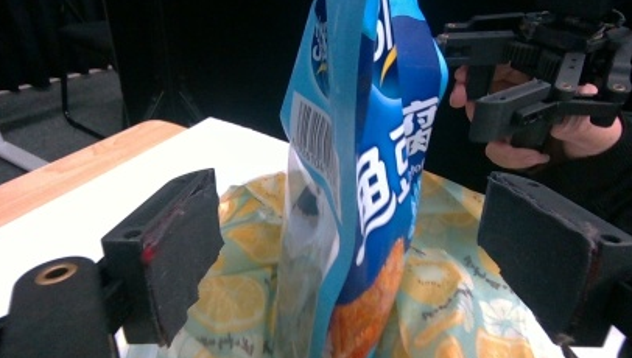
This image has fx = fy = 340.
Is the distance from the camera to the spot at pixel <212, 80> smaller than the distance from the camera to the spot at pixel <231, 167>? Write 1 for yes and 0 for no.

0

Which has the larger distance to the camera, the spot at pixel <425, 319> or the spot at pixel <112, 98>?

the spot at pixel <112, 98>

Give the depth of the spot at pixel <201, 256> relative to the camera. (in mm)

84 mm

